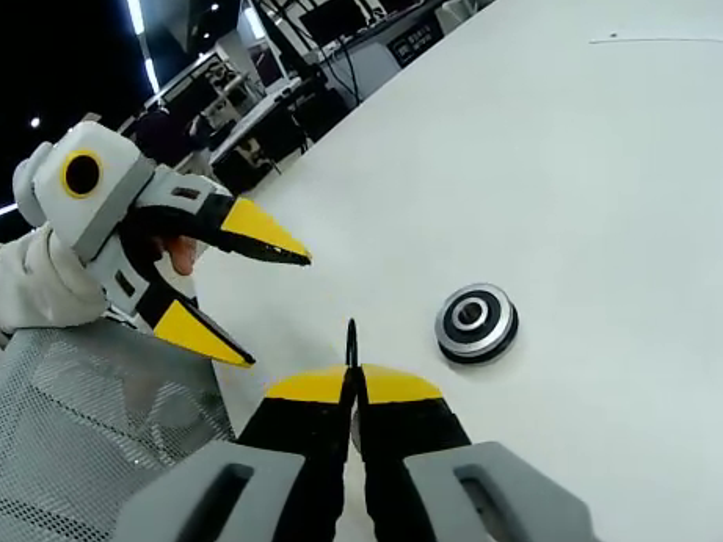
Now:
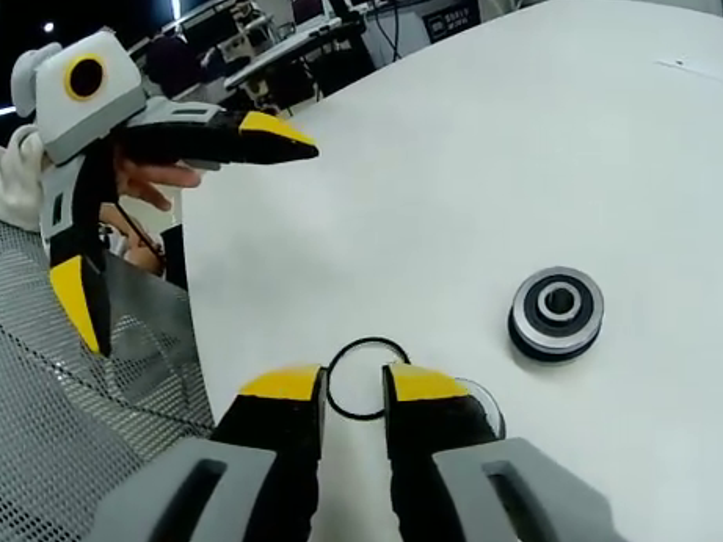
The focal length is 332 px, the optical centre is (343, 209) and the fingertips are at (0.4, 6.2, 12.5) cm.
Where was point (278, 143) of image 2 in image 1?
[256, 245]
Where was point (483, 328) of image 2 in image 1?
[424, 343]
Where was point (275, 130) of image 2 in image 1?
[251, 232]
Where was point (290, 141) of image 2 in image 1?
[265, 245]
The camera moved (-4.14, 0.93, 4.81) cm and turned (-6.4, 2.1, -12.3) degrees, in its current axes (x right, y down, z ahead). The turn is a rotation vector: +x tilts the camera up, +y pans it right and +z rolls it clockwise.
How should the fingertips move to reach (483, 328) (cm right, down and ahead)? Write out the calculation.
In image 1: (424, 343)
Lens distortion: too large to triangulate
Estimated depth ≈ 14.0 cm
Right of the camera ≈ 6.6 cm
Down from the camera ≈ 5.6 cm
From the fingertips = (right, down, depth) − fingertips = (6.6, 5.6, 14.0) − (0.4, 6.2, 12.5) = (6.2, -0.6, 1.5) cm
Between the fingers? no
